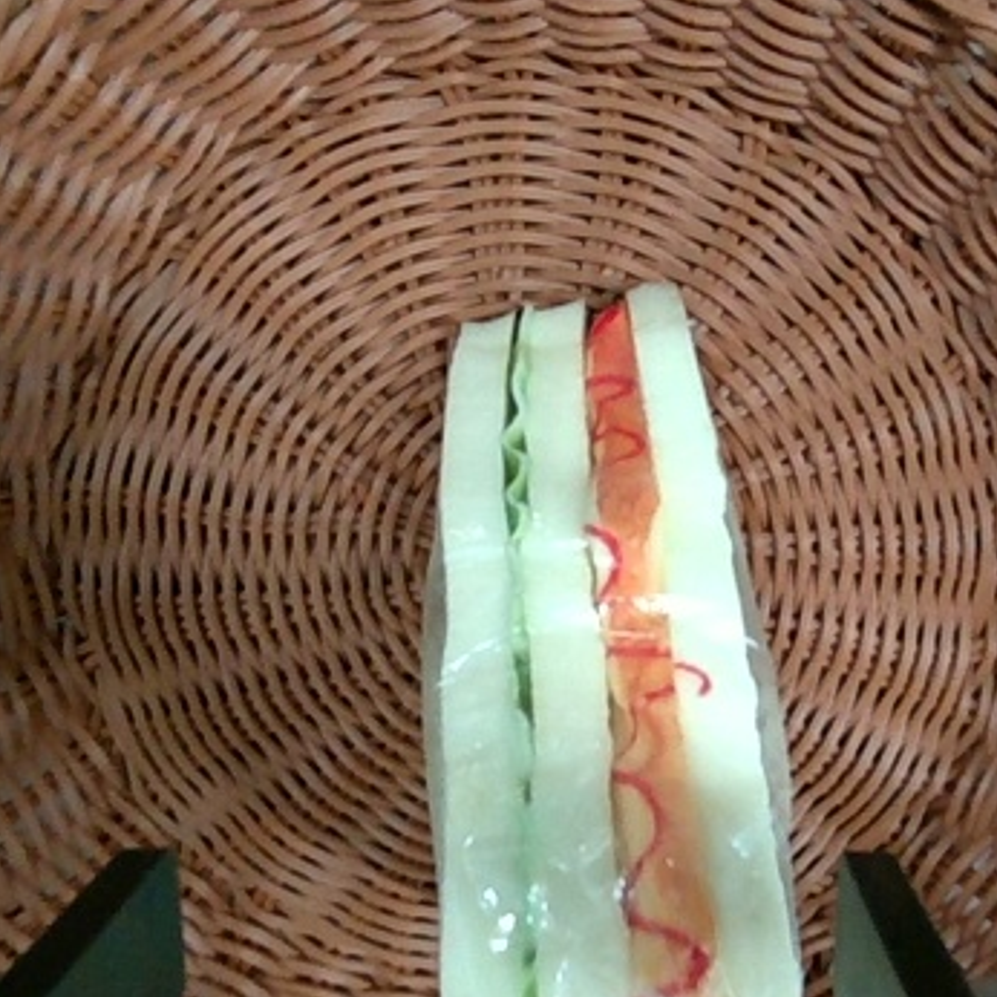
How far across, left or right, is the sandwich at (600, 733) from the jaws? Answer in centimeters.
right: 1.2 cm
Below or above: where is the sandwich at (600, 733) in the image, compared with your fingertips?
above
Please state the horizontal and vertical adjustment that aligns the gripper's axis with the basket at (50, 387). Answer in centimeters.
left: 10.9 cm, then up: 6.6 cm
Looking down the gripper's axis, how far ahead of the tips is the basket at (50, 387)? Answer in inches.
approx. 3.8 in
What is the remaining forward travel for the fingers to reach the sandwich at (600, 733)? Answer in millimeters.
approx. 11 mm
